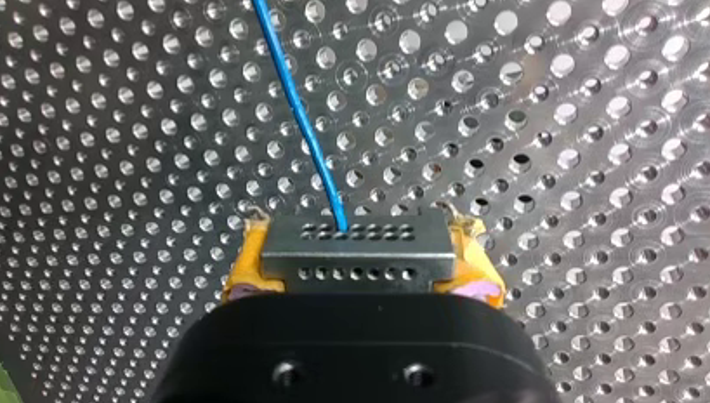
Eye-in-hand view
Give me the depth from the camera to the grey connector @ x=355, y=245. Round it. 11 centimeters
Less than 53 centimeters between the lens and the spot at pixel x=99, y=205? Yes
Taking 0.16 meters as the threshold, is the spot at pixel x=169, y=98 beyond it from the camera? Yes
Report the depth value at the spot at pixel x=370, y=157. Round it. 26 centimeters
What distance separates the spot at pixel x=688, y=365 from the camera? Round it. 25 centimeters
